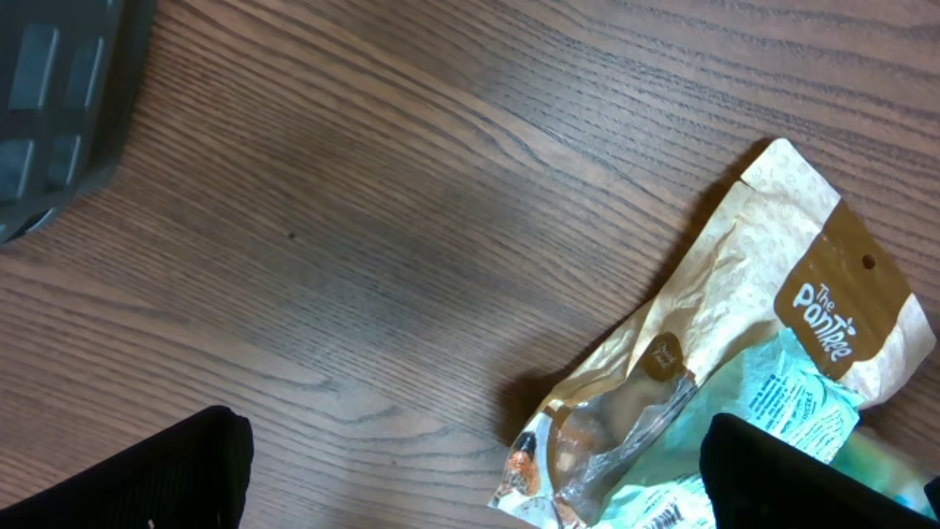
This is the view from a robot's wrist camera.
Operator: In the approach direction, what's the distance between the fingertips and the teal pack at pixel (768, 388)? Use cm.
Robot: 8.5 cm
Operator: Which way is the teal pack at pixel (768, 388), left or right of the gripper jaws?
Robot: right
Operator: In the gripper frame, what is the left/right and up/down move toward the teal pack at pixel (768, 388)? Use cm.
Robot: 12.6 cm right; 6.2 cm down
